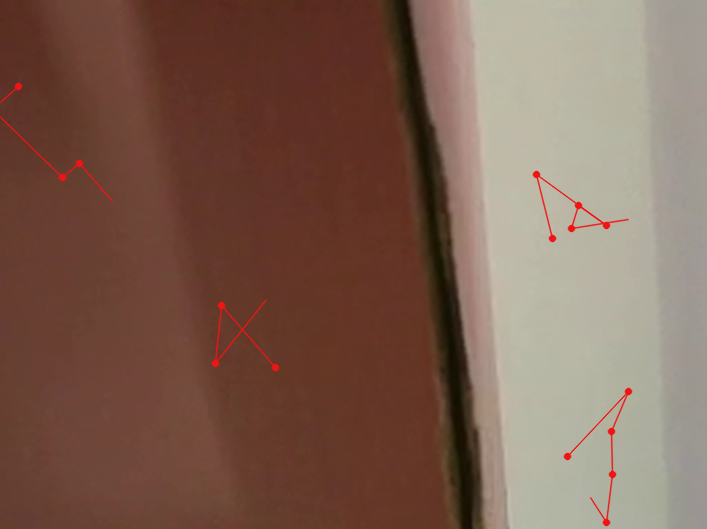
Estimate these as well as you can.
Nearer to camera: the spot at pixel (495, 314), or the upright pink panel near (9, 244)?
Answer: The upright pink panel near (9, 244).
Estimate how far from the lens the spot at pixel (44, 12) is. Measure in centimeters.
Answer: About 14.5 cm.
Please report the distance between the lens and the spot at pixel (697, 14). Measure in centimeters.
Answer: About 48.5 cm.
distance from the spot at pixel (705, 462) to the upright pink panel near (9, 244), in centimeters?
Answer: About 50.7 cm.
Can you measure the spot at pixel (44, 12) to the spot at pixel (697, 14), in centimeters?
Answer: About 40.7 cm.
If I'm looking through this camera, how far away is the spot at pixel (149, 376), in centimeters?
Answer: About 15.5 cm.
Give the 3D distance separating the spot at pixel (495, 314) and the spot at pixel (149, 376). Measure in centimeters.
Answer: About 21.2 cm.
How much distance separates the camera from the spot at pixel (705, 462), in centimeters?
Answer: About 57.8 cm.
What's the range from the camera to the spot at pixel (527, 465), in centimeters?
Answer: About 39.2 cm.
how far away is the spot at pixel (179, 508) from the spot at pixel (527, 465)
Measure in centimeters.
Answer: About 25.4 cm.
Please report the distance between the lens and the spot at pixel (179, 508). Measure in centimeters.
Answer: About 15.8 cm.
